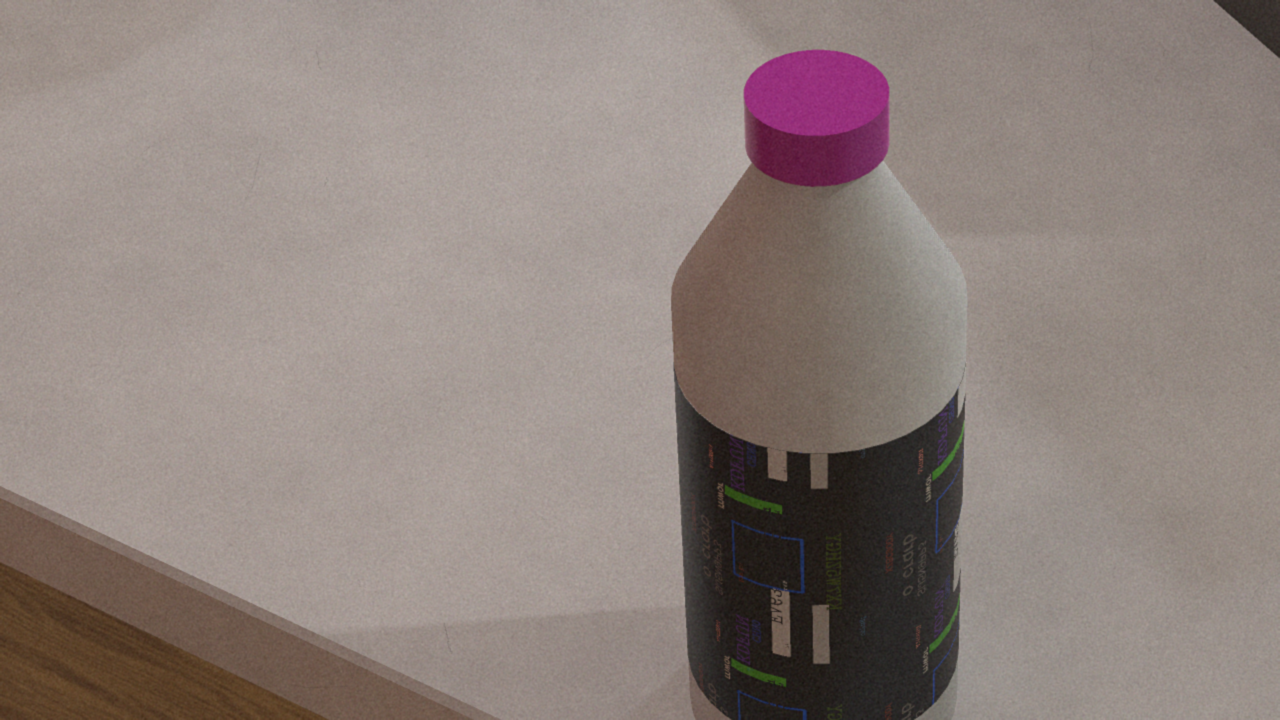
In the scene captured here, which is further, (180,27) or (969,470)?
(180,27)

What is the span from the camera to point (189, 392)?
0.89m

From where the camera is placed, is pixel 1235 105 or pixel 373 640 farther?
pixel 1235 105

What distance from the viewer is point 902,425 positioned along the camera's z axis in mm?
709

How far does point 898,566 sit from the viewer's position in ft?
2.41

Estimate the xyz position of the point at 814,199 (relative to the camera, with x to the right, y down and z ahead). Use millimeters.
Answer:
(36, -33, 688)

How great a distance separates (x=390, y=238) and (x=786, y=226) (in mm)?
269

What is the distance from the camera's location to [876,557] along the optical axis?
0.73 metres

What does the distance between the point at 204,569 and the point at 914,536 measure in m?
0.20

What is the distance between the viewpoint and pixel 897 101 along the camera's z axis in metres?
0.98

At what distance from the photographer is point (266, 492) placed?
2.830 ft

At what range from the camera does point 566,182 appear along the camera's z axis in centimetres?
95.7

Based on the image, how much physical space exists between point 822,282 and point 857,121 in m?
0.04

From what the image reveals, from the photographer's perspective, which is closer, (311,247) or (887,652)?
(887,652)

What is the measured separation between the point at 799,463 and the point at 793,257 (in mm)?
47

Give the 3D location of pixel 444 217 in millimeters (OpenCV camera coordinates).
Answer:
(-55, -40, 947)

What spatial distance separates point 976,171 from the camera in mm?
952
